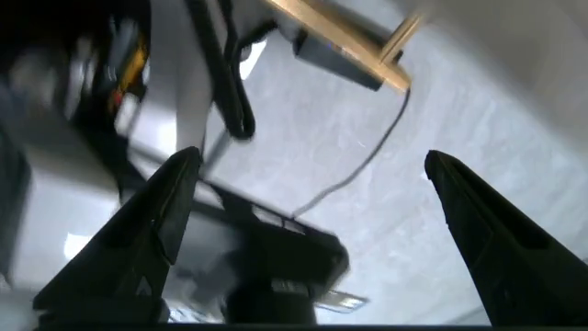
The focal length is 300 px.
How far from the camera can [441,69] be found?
67.6cm

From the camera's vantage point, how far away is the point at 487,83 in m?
0.719
